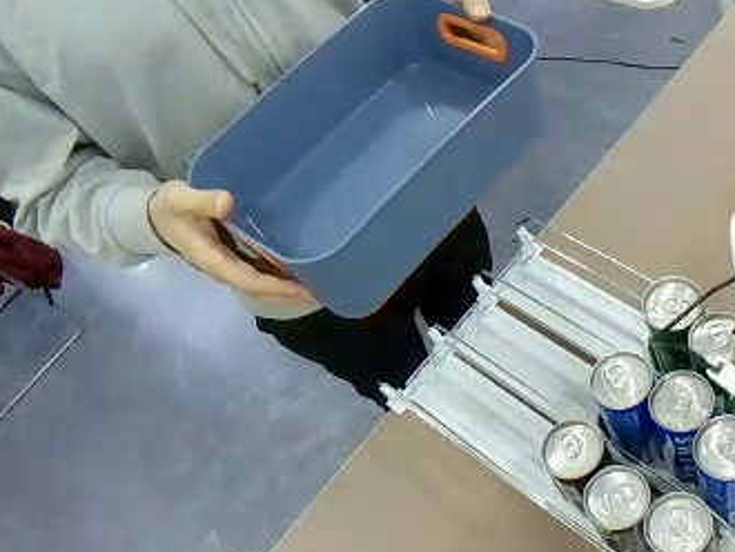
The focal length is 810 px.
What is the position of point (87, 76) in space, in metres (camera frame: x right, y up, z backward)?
(-0.257, 0.180, -0.687)

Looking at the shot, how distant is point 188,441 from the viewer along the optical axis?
2.114 metres

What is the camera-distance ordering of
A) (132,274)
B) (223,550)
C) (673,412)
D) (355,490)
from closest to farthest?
(673,412) < (355,490) < (223,550) < (132,274)

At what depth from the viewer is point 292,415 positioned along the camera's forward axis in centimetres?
201.6

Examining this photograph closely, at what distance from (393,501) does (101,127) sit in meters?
0.464

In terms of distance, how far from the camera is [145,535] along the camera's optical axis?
200.3 cm

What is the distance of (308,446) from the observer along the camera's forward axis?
194.8 centimetres

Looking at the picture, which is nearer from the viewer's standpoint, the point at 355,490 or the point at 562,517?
the point at 562,517

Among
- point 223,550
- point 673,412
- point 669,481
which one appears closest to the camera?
point 673,412

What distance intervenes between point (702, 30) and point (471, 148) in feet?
6.352

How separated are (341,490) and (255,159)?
34.9cm

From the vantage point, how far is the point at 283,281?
658 millimetres

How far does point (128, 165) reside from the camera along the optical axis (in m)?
0.769

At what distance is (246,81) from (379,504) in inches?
17.26

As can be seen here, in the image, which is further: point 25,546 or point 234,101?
point 25,546

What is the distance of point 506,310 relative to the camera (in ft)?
2.786

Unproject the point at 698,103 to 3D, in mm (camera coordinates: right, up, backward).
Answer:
(393, 214, -896)

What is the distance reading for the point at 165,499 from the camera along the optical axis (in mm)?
2039

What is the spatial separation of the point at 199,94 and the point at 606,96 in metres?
1.719

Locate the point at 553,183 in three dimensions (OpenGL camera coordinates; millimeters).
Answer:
(495, 252, -2109)

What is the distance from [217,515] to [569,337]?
1.397 meters

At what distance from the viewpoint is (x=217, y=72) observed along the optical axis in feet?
2.433

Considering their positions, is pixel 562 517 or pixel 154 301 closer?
pixel 562 517
